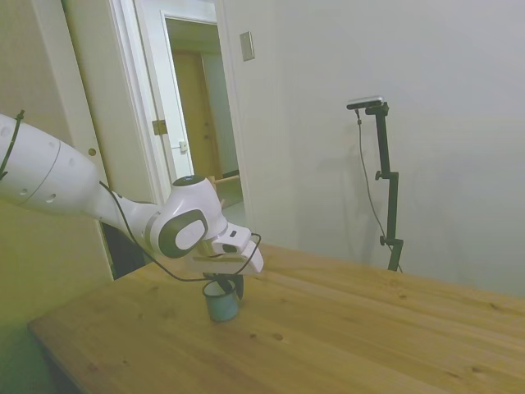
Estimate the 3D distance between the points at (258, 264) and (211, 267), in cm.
12.7
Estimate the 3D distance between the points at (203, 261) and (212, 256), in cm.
5.5
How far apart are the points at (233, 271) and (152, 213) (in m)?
0.235
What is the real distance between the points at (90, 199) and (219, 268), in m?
0.356
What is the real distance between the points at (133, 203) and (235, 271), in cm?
27.5
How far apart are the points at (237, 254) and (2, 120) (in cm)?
46.7
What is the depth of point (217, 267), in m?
0.769
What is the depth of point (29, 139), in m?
0.416
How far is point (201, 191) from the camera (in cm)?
65.4
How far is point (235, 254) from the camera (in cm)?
71.2
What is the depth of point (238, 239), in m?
0.705
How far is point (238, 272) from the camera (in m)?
0.754
